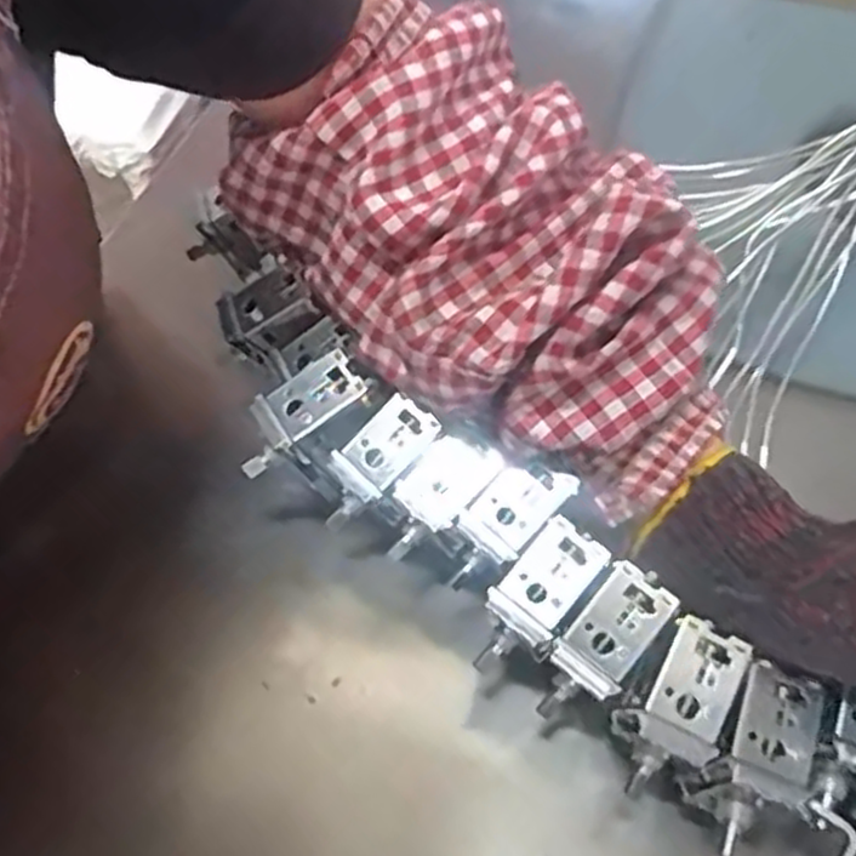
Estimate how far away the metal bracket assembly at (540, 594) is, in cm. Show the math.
Endpoints: (581, 532), (492, 655)
Real span ≈ 5.0 cm
Span in pixels = √((581 - 492)² + (655 - 532)²) = 152 px
Focal length ≈ 870 px
Depth = focal length · real span / span in pixels = 870 · 5.0 / 152 = 28.6 cm
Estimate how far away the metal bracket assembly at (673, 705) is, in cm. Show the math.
Endpoints: (737, 638), (625, 793)
Real span ≈ 5.6 cm
Span in pixels = √((737 - 625)² + (793 - 638)²) = 191 px
Depth = focal length · real span / span in pixels = 870 · 5.6 / 191 = 25.5 cm
